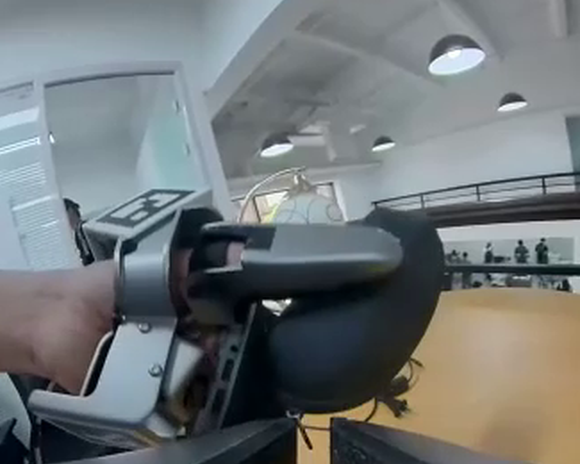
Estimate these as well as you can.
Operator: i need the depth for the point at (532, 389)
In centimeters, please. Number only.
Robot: 27.3
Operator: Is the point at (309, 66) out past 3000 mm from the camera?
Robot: yes
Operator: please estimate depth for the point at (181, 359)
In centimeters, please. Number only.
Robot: 9.8
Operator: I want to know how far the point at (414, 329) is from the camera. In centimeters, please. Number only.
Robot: 10.6
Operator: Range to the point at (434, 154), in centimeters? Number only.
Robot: 539.9
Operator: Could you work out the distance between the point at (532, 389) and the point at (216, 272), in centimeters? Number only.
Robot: 48.2
